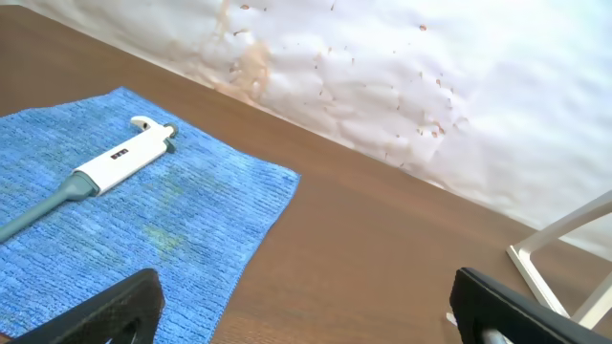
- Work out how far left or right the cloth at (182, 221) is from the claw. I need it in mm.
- Left: 128 millimetres
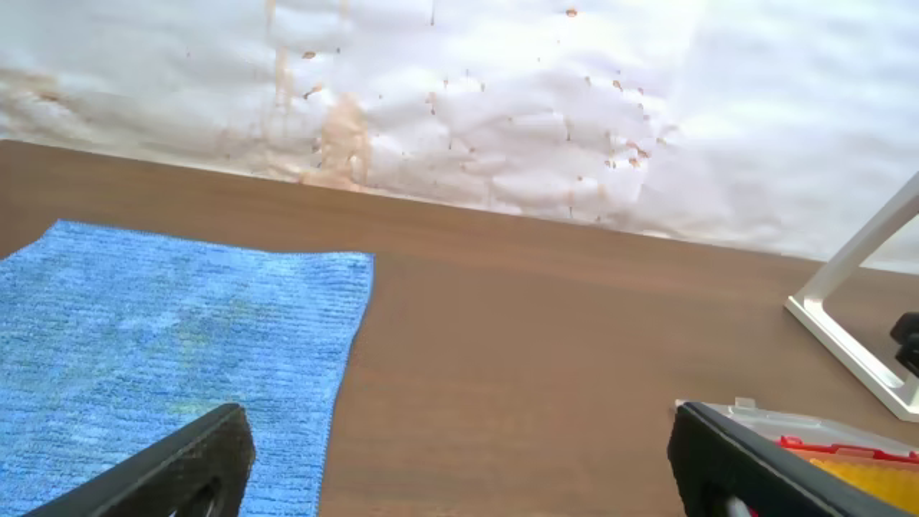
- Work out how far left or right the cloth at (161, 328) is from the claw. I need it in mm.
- Left: 226 millimetres
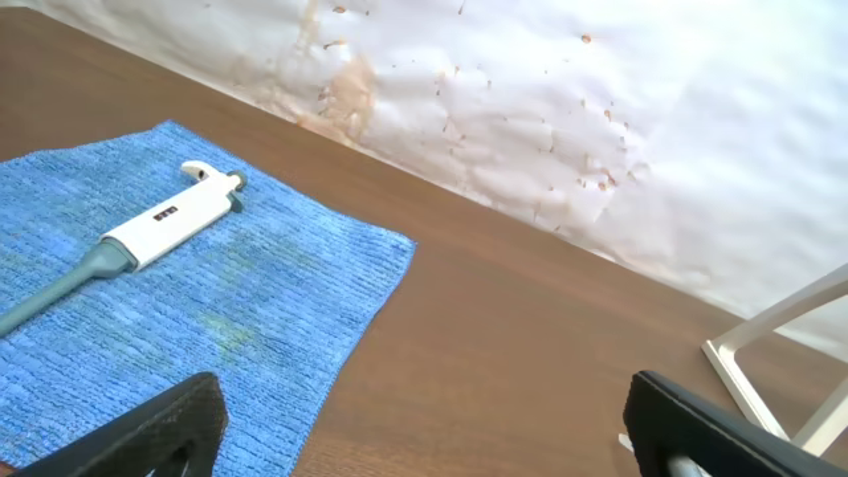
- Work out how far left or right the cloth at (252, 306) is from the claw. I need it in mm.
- Left: 128 millimetres
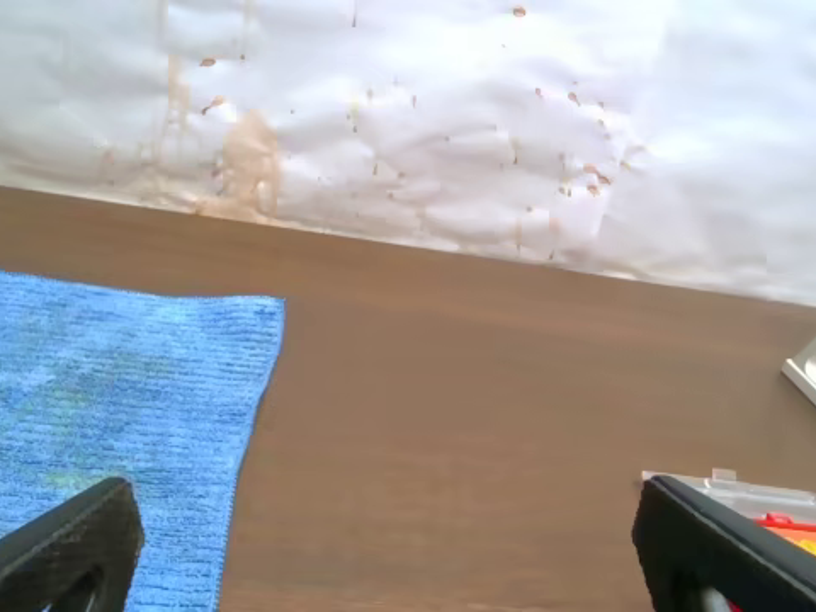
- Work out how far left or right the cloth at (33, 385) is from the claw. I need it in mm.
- Left: 227 millimetres
